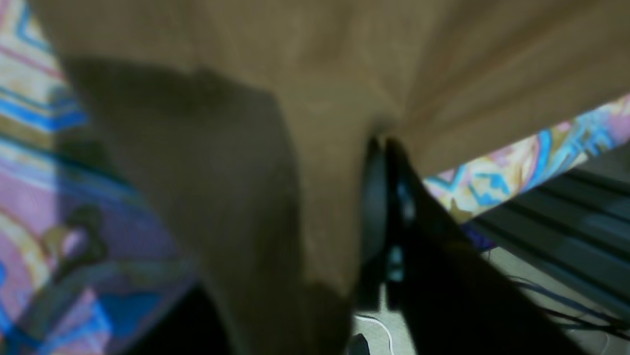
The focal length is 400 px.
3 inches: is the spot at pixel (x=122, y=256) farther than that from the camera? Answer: Yes
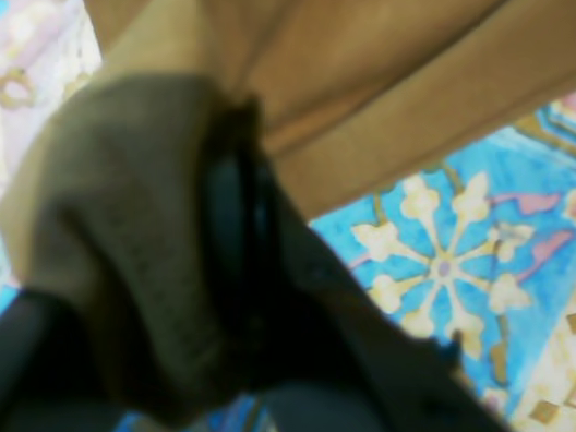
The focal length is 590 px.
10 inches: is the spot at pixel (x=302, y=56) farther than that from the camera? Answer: No
